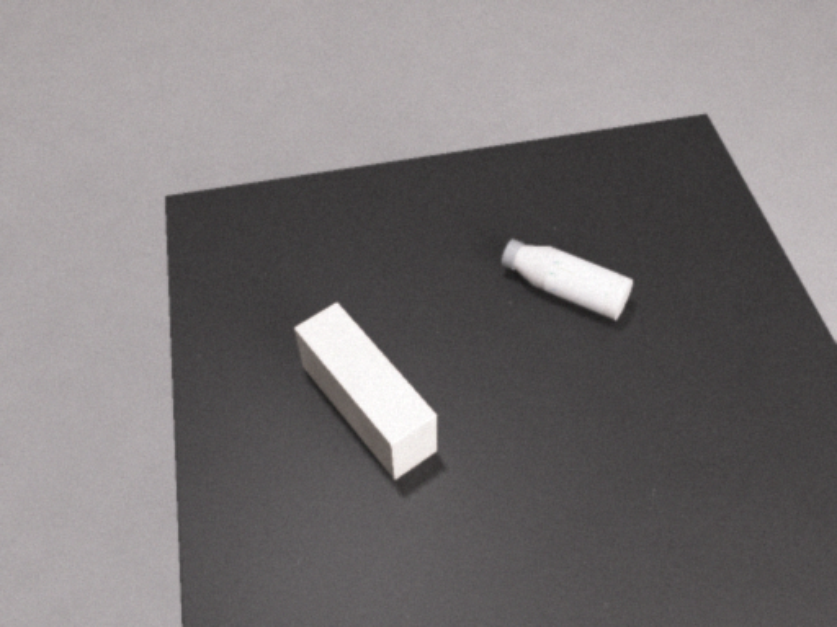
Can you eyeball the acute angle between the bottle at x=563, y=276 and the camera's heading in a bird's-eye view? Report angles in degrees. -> 59°
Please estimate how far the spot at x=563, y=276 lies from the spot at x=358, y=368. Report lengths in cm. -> 24.0cm
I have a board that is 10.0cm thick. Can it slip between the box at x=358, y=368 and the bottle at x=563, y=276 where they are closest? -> yes
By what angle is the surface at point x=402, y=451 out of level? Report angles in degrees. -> 90°
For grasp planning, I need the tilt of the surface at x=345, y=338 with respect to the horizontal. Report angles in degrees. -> 0°
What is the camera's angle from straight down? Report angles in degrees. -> 36°
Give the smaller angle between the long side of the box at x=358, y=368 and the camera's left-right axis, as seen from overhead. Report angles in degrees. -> 53°
